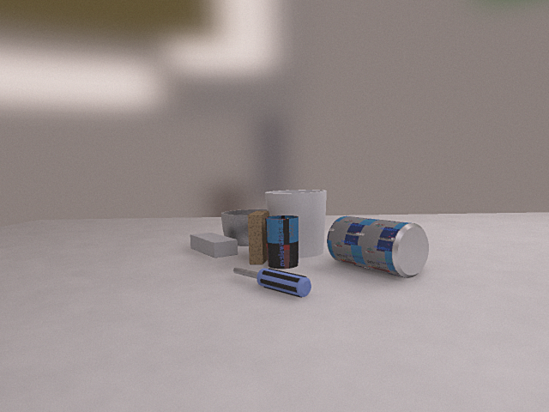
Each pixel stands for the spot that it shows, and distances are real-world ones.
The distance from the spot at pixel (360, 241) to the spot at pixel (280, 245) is 4.3 inches.
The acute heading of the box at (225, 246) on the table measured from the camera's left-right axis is 58°.
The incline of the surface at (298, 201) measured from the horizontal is 87°.
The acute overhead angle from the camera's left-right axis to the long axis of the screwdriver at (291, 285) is 46°.
